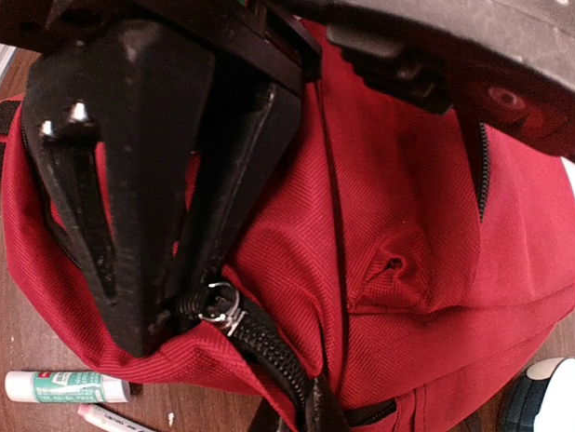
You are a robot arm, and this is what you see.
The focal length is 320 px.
Give me the difference in range between the spot at pixel column 370, row 209 and the spot at pixel column 191, row 291, the first being farther. Tell me briefly.
Around 4 centimeters, I think.

camera distance: the spot at pixel column 527, row 399 less than the spot at pixel column 430, row 181? Write 1 for yes and 0 for no.
0

For the spot at pixel column 127, row 317 and the spot at pixel column 369, row 401, whose distance to the camera is larger? Tell me briefly.
I think the spot at pixel column 369, row 401.

depth from camera for the bag at column 364, row 225
Tell me briefly.
Maybe 11 centimeters.

What depth does the camera see the spot at pixel column 224, row 298 at? Tell me briefly.
Estimated at 8 centimeters.

Estimate how far the spot at pixel column 527, row 399 lies from the spot at pixel column 370, row 209 in the physical scene. Tell me briefly.
Around 24 centimeters.

